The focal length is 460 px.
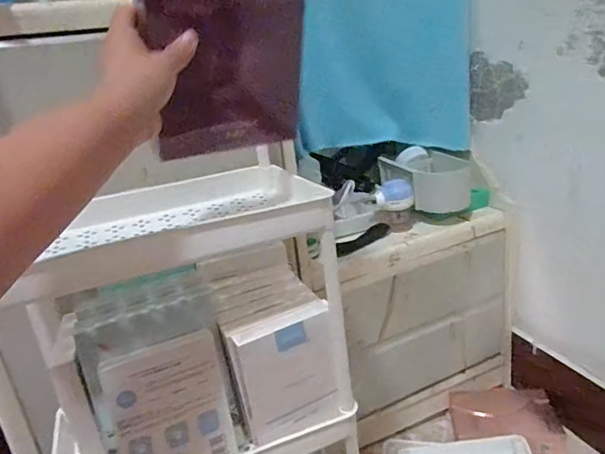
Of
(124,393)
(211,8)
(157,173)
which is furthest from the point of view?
(157,173)

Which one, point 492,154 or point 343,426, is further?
point 492,154

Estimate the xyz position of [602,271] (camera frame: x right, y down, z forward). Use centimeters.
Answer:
(46.6, 6.9, 70.4)

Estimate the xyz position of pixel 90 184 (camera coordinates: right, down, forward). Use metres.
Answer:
(-0.139, -0.028, 0.309)

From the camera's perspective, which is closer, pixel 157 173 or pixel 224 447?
pixel 224 447

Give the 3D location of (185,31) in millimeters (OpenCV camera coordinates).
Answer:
(-95, -160, 380)

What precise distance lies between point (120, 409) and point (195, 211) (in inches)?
8.95

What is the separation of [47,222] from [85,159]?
0.05 meters

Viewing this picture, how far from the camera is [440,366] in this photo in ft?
2.75

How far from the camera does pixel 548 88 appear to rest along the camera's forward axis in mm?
696

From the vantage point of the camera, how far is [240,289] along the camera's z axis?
55.2 cm

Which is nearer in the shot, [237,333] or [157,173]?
[237,333]

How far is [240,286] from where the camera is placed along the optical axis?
1.847 feet

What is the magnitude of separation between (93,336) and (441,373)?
618 mm

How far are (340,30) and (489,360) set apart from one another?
2.245 feet

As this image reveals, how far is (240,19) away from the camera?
400mm

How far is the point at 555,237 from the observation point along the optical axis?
2.523 feet

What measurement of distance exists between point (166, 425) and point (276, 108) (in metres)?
0.33

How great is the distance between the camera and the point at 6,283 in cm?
27.8

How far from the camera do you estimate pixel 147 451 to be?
45.5cm

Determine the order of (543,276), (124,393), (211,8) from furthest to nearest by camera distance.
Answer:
(543,276) → (124,393) → (211,8)

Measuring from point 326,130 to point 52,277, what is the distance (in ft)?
2.12

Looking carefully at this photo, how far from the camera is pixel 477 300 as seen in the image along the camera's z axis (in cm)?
82.3
